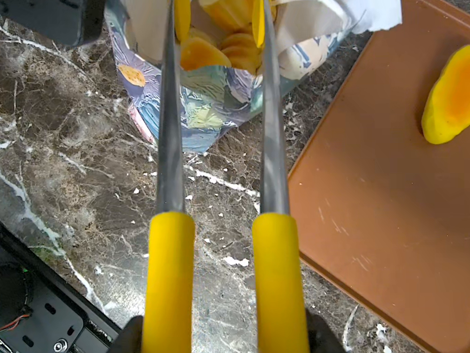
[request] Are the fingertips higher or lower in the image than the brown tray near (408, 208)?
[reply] Lower.
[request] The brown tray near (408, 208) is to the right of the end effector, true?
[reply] Yep.
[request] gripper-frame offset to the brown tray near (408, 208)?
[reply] Right by 8.9in / down by 5.7in / forward by 9.9in.
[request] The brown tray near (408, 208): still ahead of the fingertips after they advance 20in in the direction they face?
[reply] Nope.
